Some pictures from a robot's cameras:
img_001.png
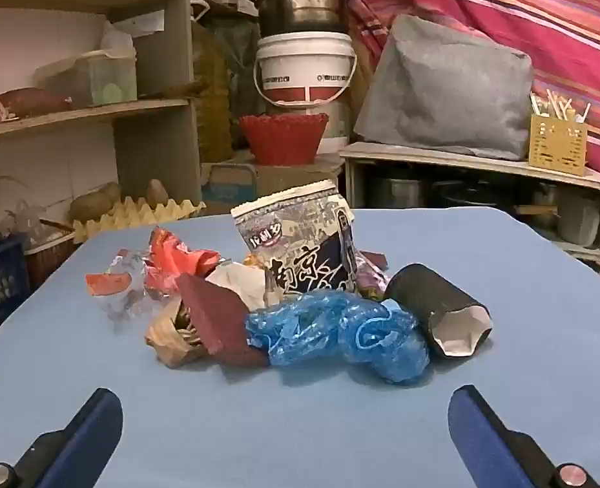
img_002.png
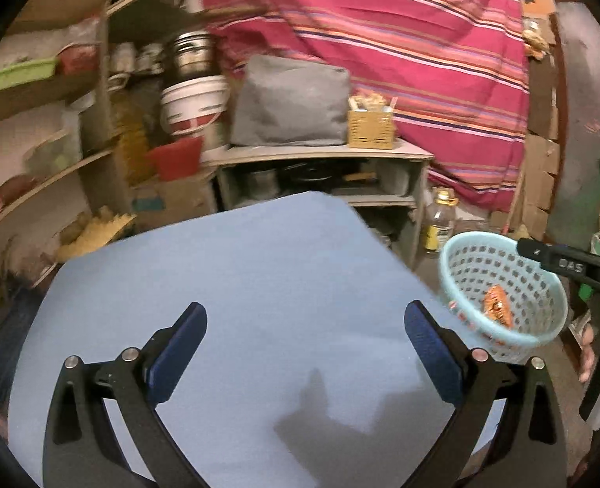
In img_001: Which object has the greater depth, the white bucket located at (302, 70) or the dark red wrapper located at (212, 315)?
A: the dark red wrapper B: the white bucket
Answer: B: the white bucket
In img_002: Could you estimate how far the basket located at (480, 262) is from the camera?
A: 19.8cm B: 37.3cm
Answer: B: 37.3cm
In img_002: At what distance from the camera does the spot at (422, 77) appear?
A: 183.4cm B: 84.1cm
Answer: B: 84.1cm
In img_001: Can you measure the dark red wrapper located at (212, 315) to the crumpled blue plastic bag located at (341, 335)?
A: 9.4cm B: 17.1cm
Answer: A: 9.4cm
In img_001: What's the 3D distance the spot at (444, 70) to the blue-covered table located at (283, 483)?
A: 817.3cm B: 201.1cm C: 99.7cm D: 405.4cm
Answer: C: 99.7cm
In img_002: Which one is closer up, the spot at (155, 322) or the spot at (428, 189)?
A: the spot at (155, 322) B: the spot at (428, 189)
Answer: A: the spot at (155, 322)
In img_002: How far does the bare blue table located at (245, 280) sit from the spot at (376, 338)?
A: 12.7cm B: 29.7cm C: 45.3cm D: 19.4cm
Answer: D: 19.4cm
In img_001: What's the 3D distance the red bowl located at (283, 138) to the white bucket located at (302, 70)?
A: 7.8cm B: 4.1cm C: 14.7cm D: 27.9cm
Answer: D: 27.9cm
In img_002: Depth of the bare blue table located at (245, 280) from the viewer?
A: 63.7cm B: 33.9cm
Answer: B: 33.9cm
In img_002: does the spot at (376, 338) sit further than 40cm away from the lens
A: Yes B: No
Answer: B: No
